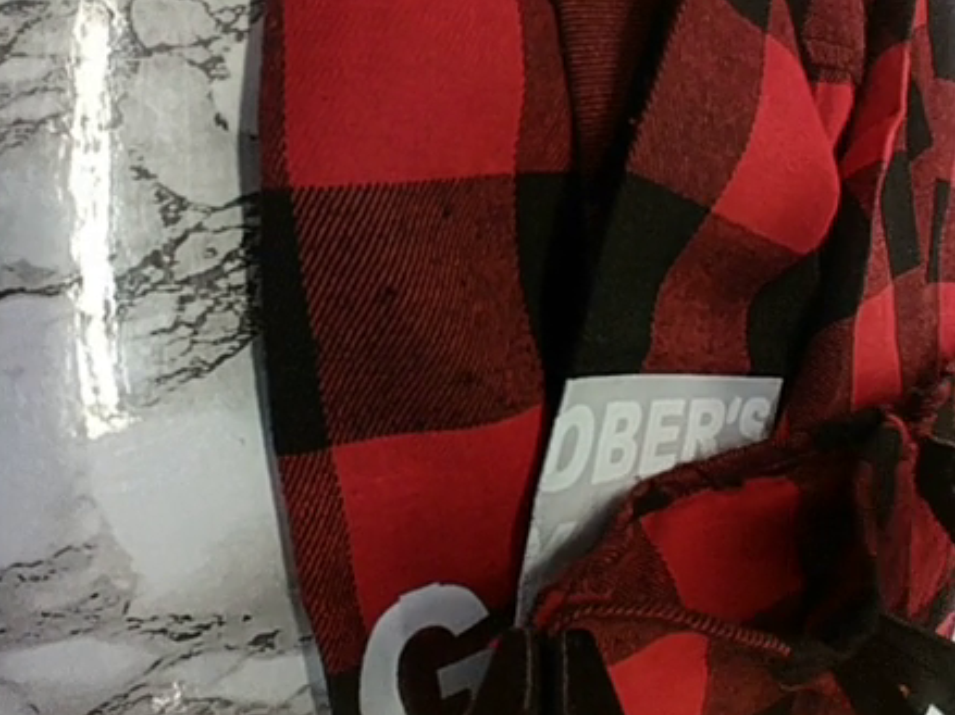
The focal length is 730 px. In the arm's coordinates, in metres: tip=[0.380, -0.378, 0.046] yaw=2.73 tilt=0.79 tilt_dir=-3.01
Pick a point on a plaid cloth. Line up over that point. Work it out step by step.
Plaid cloth: at (612, 64)
Going straight down, the gripper lands at: (435, 591)
Error right in the image ≈ 0.030 m
Error up in the image ≈ 0.087 m
Image right, in the arm's axes = (cos(yaw), sin(yaw)) = (cos(2.73), sin(2.73)) = (-0.916, 0.400)
Image up, in the arm's axes = (-sin(yaw), cos(yaw)) = (-0.400, -0.916)
Move = error right × image right + error up × image up = 0.030 × (-0.916, 0.400) + 0.087 × (-0.400, -0.916) = (-0.062, -0.068) m
Target = tip + move = (0.380, -0.378) + (-0.062, -0.068) = (0.318, -0.446) m
Length of the move = √((-0.062)² + (-0.068)²) = 0.092 m
Lined up before moving (within 0.02 m)? 0.092 ≥ 0.02, so no
